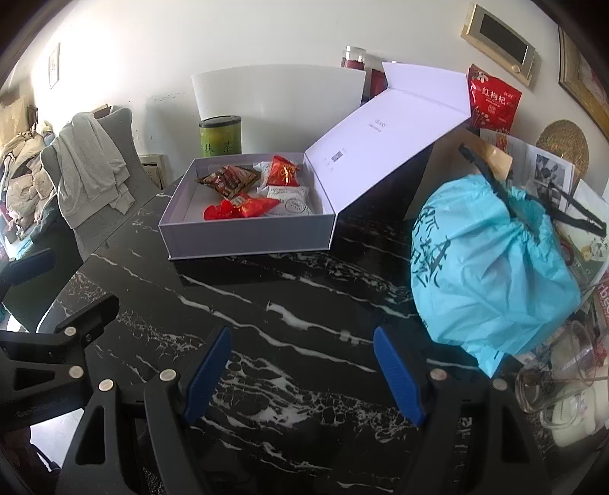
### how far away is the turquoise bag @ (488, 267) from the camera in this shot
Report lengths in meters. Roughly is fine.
It's 0.15 meters away.

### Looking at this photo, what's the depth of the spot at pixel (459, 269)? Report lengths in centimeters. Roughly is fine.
Its depth is about 17 centimeters.

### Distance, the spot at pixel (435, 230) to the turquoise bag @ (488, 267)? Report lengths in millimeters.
approx 65 millimeters

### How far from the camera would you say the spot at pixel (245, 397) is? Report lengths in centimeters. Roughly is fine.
Looks like 18 centimeters.

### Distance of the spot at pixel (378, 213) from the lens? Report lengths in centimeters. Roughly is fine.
40 centimeters.

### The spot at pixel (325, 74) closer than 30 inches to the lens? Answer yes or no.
Yes.

